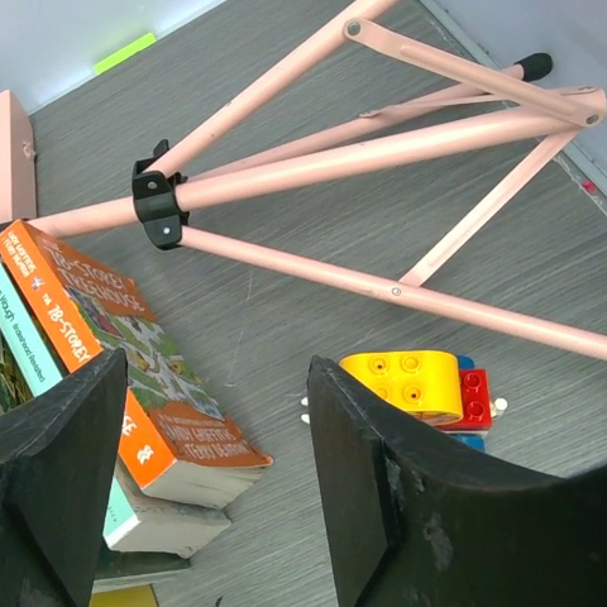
Which sideways direction, right or left, would not bring the gripper nearer to the books located at column 103, row 316 as the camera sees it?
Answer:
Right
For an arm entering from the right edge of the camera's view, which of the books located at column 103, row 316 or the toy brick car located at column 419, row 386 is first in line?
Answer:
The toy brick car
If a right-to-left scan line sweeps across the photo, does it pass the gripper before or after the toy brick car located at column 419, row 386?
Answer:
After
